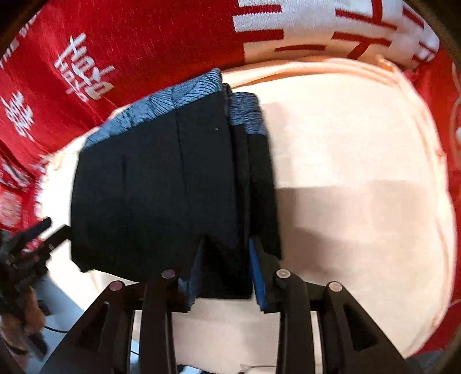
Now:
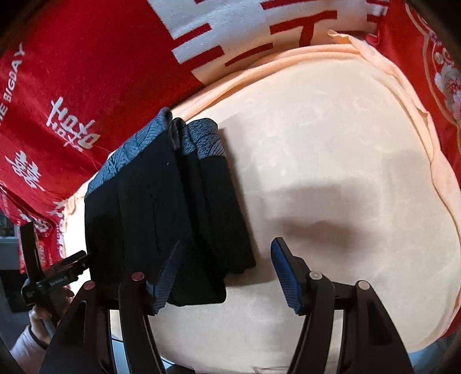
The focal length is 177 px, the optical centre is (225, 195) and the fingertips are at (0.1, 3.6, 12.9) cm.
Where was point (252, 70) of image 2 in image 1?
[302, 64]
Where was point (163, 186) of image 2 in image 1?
[200, 154]
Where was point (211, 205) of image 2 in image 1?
[256, 187]
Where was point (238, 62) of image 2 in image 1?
[288, 51]
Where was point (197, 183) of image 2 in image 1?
[244, 159]
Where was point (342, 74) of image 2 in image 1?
[380, 97]
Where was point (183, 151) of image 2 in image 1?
[231, 120]
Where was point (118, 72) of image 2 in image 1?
[163, 21]
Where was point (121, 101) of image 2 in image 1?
[153, 53]
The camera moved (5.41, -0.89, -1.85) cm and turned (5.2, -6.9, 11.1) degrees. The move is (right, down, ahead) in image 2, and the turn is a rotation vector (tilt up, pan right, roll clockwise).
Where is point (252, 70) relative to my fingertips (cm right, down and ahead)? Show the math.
Match in image 1: (302, 64)
Lens distortion: too large to triangulate
Depth by eye ~ 20.5 cm
Right of the camera ~ 3.9 cm
Down from the camera ~ -18.0 cm
From the fingertips = (right, down, depth) - fingertips = (3.9, -18.0, 20.5) - (0.1, 3.6, 12.9) = (3.8, -21.6, 7.6) cm
Between the fingers? no
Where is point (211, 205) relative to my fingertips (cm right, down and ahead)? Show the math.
Match in image 1: (256, 187)
Lens distortion: small
With the camera's turn undone = (256, 187) rotated by (-5.2, 6.9, -11.1) degrees = (278, 195)
Shift in x = 278 - 211 = 67 px
Pixels from centre = 278 - 225 = 53 px
Depth = (focal length * move right - pixels from centre * move ahead) / shift = (177 * 5.41 - 53 * (-1.85)) / 67 = (957.57 - (-98.05)) / 67 = 1055.62 / 67 = 15.8 cm
Right of the camera = (x - centre x) * depth / focal length = (211 - 225) * 15.8 / 177 = -1.2 cm
Down from the camera = (y - centre y) * depth / focal length = (205 - 195) * 15.8 / 177 = 0.9 cm
From the fingertips = (right, down, depth) - fingertips = (-1.2, 0.9, 15.8) - (0.1, 3.6, 12.9) = (-1.3, -2.7, 2.9) cm
Between the fingers? no
